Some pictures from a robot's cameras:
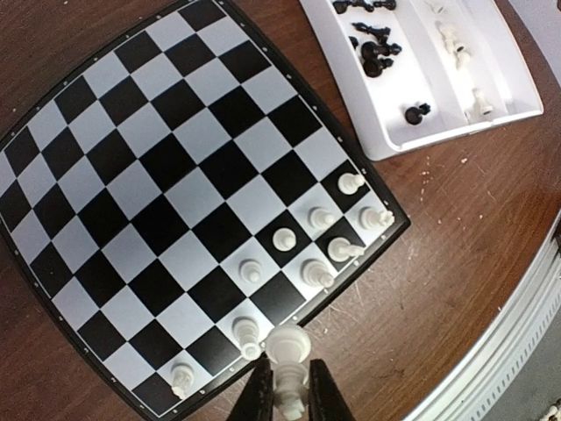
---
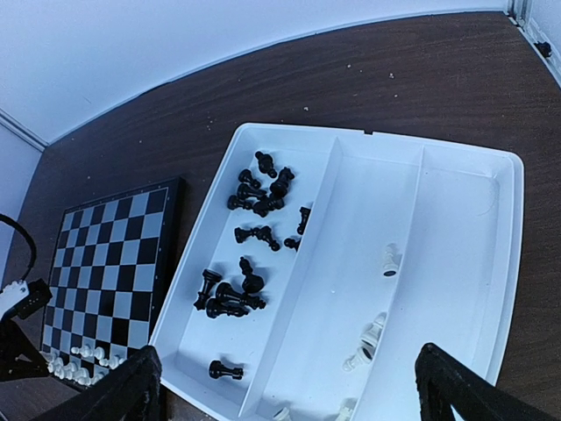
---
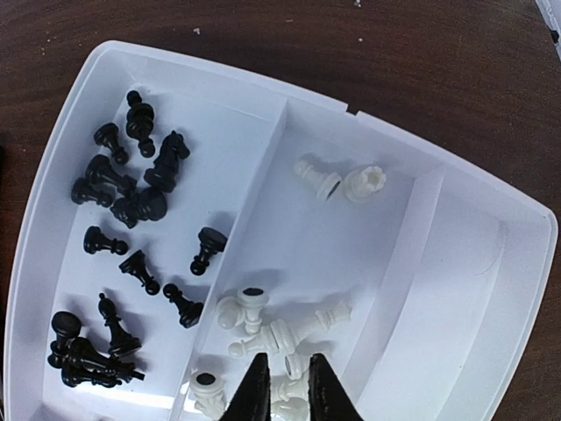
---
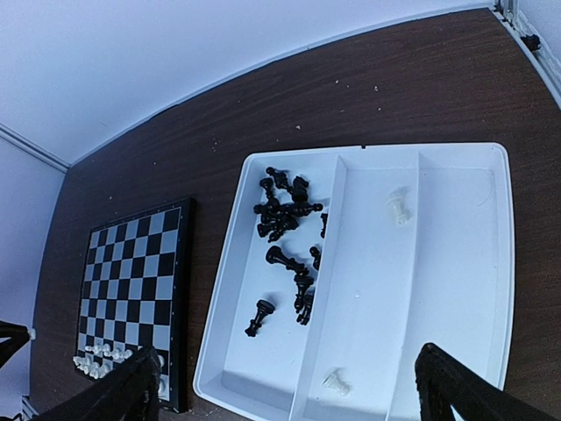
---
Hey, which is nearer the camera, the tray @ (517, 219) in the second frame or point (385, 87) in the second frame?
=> tray @ (517, 219) in the second frame
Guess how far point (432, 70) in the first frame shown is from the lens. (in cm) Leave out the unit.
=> 25
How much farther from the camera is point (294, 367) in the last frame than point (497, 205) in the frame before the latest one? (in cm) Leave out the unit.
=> 12
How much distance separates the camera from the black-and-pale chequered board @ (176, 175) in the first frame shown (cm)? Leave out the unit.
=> 20
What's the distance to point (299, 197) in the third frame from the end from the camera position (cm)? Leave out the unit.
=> 29
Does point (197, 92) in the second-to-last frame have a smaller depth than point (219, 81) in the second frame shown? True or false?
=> true
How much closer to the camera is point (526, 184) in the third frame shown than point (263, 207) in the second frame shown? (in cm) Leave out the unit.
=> 12
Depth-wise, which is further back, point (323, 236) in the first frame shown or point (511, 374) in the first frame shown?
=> point (511, 374) in the first frame shown
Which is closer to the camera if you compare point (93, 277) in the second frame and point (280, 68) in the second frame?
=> point (93, 277) in the second frame
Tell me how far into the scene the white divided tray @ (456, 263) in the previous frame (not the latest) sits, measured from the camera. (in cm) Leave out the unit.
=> 15
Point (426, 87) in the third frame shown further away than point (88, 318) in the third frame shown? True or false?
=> true
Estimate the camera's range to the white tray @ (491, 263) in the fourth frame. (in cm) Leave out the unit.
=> 21
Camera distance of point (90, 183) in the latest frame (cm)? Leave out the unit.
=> 62
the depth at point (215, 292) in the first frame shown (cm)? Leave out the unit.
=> 20
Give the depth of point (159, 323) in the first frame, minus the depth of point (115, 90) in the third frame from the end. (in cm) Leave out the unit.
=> -33
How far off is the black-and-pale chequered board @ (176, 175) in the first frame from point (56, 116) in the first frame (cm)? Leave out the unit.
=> 12
